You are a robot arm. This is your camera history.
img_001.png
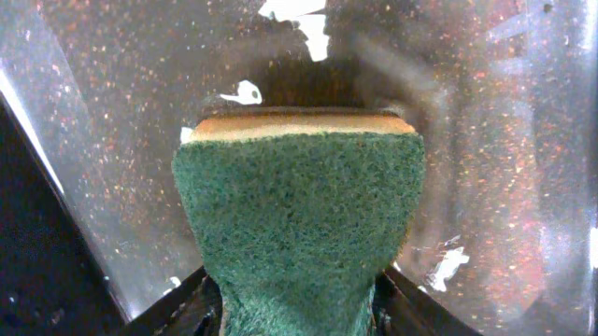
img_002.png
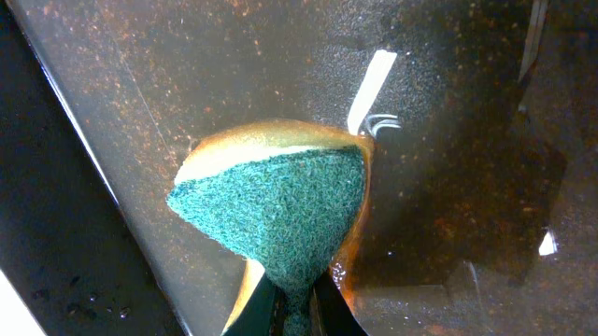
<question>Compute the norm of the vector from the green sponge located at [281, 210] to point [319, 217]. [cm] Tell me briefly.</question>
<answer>0.9 cm</answer>
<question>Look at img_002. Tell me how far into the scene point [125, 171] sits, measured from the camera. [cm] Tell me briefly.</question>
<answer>Maybe 11.4 cm.</answer>
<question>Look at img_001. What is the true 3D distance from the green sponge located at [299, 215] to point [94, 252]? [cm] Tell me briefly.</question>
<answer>About 8.1 cm apart.</answer>
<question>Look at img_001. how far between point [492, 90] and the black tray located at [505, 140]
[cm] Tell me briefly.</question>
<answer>About 1.6 cm.</answer>
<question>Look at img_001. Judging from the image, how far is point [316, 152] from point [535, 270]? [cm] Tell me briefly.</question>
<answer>Around 9.8 cm, point to point.</answer>
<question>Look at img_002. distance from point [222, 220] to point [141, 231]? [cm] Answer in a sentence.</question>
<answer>The distance is about 6.4 cm.</answer>
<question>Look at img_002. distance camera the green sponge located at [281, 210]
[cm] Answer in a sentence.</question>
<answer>I'd say 7.4 cm.</answer>
